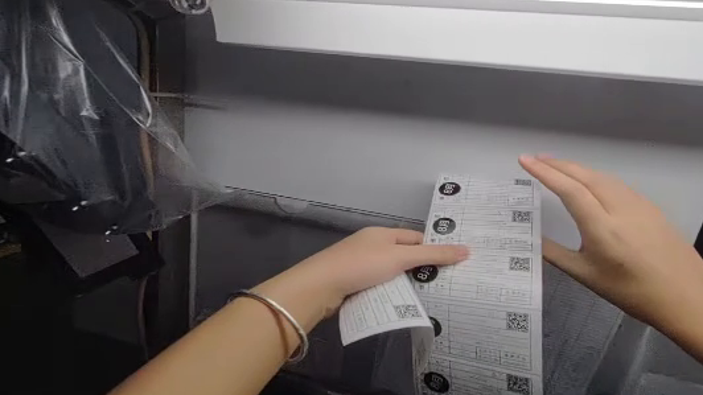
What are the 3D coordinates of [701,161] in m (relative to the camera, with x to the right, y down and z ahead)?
(0.312, -0.041, 0.335)

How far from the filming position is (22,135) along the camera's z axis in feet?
0.896

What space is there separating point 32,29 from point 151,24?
0.179 metres

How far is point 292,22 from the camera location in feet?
0.893

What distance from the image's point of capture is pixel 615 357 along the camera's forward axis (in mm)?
411

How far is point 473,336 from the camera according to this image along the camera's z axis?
0.302 metres

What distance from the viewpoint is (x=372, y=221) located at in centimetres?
45.4

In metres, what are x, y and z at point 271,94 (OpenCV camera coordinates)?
(-0.084, -0.146, 0.443)

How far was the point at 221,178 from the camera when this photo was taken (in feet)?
1.640

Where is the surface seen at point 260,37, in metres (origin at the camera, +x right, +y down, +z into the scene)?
(-0.064, -0.150, 0.287)

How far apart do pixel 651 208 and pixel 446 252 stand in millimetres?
145

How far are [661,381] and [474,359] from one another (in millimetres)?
254

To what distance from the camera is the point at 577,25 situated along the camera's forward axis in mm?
231

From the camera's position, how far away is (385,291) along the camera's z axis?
287 mm

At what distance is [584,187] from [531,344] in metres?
0.141

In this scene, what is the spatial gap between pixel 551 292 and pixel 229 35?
42.0cm

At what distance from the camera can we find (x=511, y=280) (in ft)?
0.985
